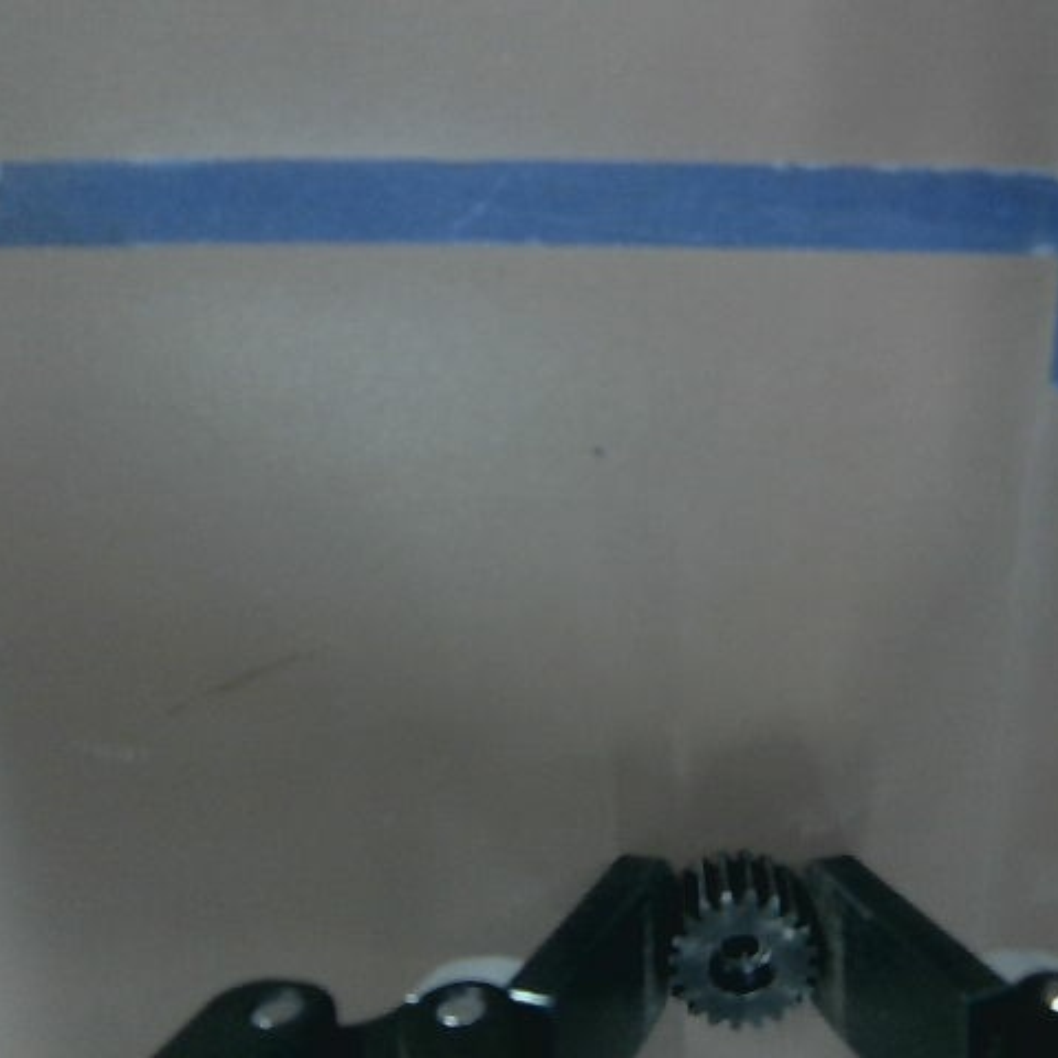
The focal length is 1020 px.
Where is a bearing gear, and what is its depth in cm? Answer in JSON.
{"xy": [743, 948], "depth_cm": 14.2}
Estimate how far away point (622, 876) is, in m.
0.143
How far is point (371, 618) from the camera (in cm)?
13.7
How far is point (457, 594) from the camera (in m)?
0.137
